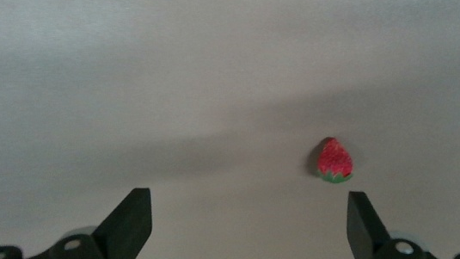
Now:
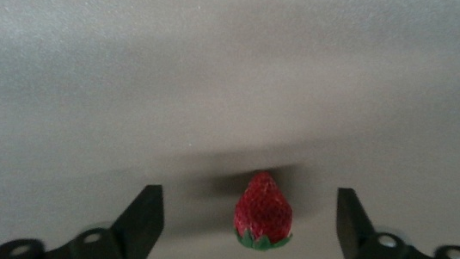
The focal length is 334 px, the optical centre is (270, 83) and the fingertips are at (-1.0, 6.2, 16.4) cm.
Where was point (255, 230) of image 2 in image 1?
[333, 170]
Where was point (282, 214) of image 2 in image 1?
[348, 161]
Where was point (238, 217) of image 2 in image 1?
[321, 163]
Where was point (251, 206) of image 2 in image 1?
[330, 157]
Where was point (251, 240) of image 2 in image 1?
[331, 176]
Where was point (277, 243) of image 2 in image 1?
[346, 178]
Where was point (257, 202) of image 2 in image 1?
[333, 155]
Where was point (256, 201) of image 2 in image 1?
[332, 154]
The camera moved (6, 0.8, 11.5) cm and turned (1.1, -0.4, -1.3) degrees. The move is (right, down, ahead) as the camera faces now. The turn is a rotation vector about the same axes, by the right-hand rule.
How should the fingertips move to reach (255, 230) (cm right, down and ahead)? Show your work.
In image 1: (333, 170)
Lens distortion: small
Corrected for the turn = (333, 170) rotated by (-1.1, 0.4, 1.3) degrees = (334, 178)
Parallax in x = 334 - 255 = 79 px
Pixels from centre = 334 - 270 = 64 px
Depth = (focal length * move right - pixels from centre * move ahead) / parallax = (334 * 6 - 64 * 11.5) / 79 = (2004 - 736) / 79 = 1268 / 79 = 16.1 cm
Right of the camera = (x - centre x) * depth / focal length = (255 - 270) * 16.1 / 334 = -0.7 cm
Down from the camera = (y - centre y) * depth / focal length = (230 - 83) * 16.1 / 334 = 7.1 cm
From the fingertips = (right, down, depth) - fingertips = (-0.7, 7.1, 16.1) - (-1.0, 6.2, 16.4) = (0.3, 0.9, -0.3) cm
Between the fingers? yes
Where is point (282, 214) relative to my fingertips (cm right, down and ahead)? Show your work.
In image 1: (348, 161)
Lens distortion: small
Corrected for the turn = (348, 161) rotated by (-1.1, 0.4, 1.3) degrees = (349, 170)
Parallax in x = 349 - 282 = 67 px
Pixels from centre = 349 - 270 = 79 px
Depth = (focal length * move right - pixels from centre * move ahead) / parallax = (334 * 6 - 79 * 11.5) / 67 = (2004 - 908.5) / 67 = 1095.5 / 67 = 16.4 cm
Right of the camera = (x - centre x) * depth / focal length = (282 - 270) * 16.4 / 334 = 0.6 cm
Down from the camera = (y - centre y) * depth / focal length = (214 - 83) * 16.4 / 334 = 6.4 cm
From the fingertips = (right, down, depth) - fingertips = (0.6, 6.4, 16.4) - (-1.0, 6.2, 16.4) = (1.6, 0.2, 0.0) cm
Between the fingers? yes
